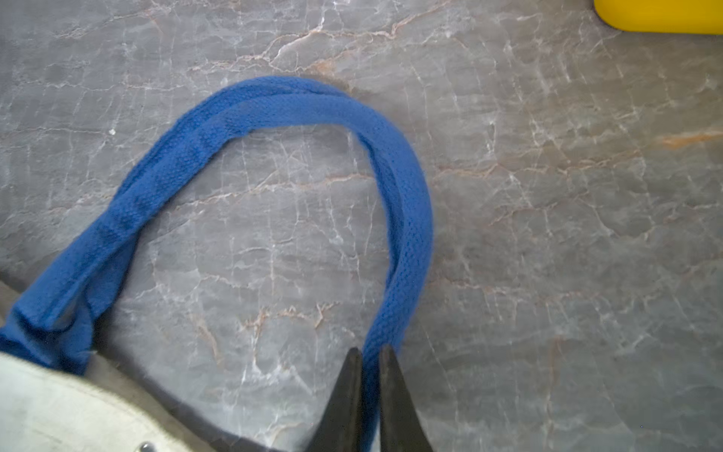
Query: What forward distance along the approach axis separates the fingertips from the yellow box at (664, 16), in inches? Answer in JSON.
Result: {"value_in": 4.0}
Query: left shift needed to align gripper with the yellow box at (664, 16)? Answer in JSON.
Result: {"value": false}
